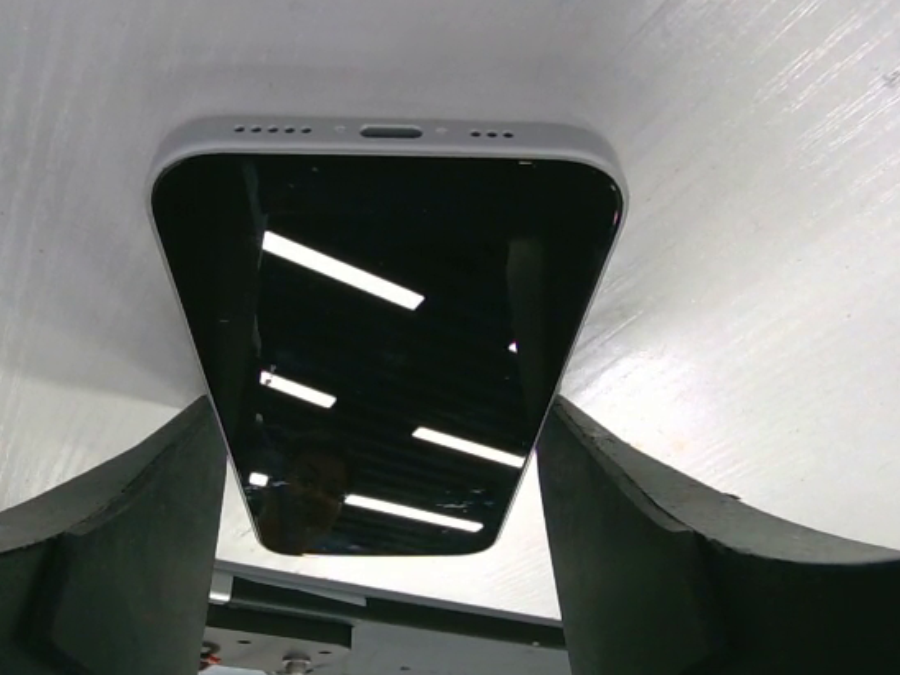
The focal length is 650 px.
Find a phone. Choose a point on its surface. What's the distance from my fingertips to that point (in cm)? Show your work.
Where the fingertips would meet: at (387, 406), depth ≈ 14.9 cm
Phone: at (385, 281), depth ≈ 10.5 cm
Ahead = object depth - fingertip depth = 10.5 - 14.9 = -4.4 cm
Right of the fingertips ≈ 0.0 cm
Down from the fingertips ≈ -2.5 cm
Distance = √(ahead² + right² + down²) = √((-4.4)² + 0.0² + (-2.5)²) = 5.1 cm
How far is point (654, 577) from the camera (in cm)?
7.6
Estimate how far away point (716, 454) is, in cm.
16.5
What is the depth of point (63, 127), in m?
0.089
